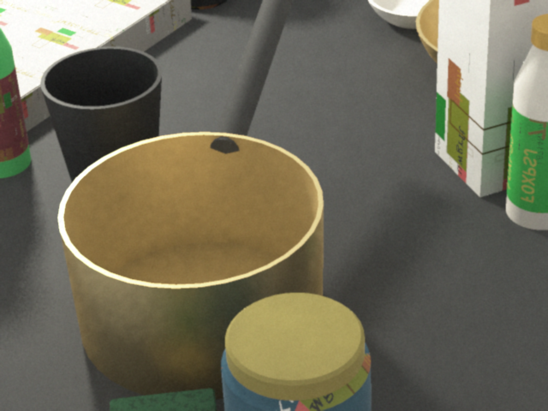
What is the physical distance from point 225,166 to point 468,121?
0.623 feet

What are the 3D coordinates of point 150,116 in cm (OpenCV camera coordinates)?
(-9.0, -6.5, 102.7)

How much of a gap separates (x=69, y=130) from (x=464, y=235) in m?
0.29

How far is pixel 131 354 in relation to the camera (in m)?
0.89

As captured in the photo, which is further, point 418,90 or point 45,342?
point 418,90

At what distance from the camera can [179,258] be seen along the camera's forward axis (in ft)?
3.32

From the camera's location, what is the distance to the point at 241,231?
3.327ft

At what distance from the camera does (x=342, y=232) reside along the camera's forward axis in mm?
1034

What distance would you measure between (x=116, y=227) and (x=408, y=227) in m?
0.21

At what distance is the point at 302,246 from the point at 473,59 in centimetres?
23.0

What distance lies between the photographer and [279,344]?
0.79m

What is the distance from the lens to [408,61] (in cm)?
123.1

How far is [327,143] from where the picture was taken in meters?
1.13

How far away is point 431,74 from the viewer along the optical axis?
1.21 meters

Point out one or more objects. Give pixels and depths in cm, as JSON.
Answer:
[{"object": "cup", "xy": [102, 87], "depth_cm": 108.1}]

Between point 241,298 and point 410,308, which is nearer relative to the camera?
point 241,298

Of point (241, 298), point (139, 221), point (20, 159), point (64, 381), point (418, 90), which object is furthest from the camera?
point (418, 90)

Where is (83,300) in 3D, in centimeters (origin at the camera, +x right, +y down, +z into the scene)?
(-12.0, 6.0, 89.2)
